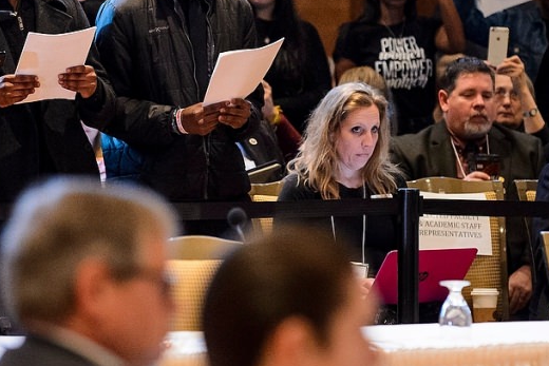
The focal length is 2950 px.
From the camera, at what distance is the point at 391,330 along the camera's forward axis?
740cm

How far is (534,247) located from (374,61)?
8.47 feet

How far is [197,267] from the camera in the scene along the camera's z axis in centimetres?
807

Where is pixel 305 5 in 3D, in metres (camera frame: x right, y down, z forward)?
(0.17, -0.98, 16.33)

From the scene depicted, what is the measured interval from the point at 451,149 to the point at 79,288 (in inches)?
338

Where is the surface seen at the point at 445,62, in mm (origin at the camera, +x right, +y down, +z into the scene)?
(804, -568, 13947)

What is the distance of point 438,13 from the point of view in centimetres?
1471

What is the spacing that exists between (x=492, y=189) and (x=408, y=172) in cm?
88

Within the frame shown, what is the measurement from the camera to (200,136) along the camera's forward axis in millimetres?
9621

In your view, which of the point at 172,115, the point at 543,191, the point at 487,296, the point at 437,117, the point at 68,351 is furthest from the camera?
the point at 437,117

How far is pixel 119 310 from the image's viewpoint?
3.66m

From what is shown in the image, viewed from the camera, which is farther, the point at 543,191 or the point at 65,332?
the point at 543,191

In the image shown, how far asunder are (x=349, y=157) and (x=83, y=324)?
6.49 meters

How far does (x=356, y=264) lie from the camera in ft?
22.9

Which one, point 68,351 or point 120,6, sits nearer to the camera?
point 68,351

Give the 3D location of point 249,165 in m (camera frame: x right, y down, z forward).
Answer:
(-0.10, -0.07, 12.05)

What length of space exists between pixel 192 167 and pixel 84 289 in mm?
5964

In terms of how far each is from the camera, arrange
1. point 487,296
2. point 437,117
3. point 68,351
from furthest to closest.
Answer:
point 437,117 → point 487,296 → point 68,351

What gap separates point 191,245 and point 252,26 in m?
1.95

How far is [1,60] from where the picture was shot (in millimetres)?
8905

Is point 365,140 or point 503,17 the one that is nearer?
point 365,140

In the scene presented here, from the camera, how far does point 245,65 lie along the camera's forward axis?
8.97 m

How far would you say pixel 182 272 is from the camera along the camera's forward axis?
8.03 metres
